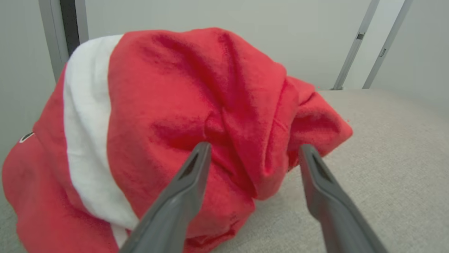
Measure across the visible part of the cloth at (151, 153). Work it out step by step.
Real span ≈ 15.4 cm
Endpoints: (70, 58), (226, 240)
Apparent span = √((226 - 70)² + (240 - 58)²) = 240 px
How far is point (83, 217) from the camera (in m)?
0.130
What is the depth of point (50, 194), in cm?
13.1
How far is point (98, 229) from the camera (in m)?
0.130
